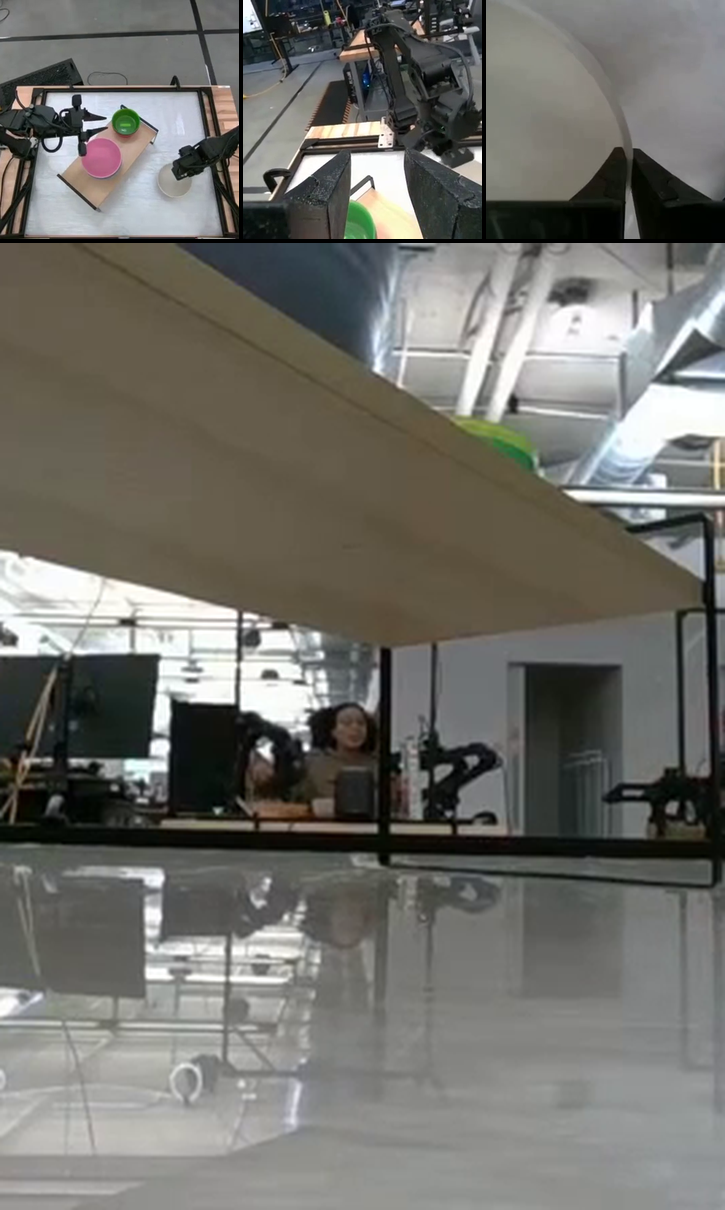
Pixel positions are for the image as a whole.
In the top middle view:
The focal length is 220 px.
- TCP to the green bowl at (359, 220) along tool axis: 15.6 cm
